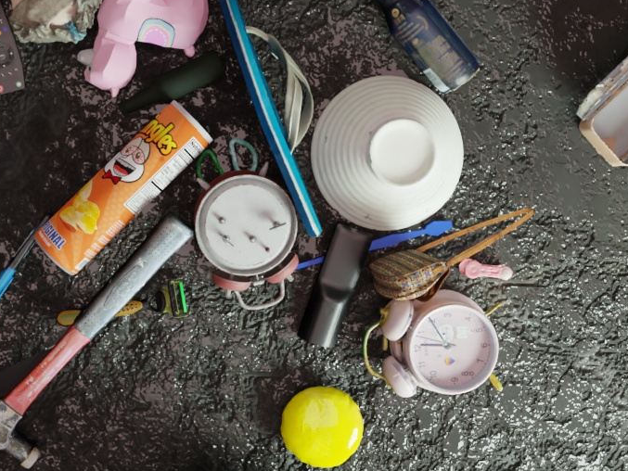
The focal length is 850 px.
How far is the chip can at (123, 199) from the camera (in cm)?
92.4
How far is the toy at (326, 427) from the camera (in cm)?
96.2
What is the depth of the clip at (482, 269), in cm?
97.1
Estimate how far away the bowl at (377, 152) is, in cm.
94.0
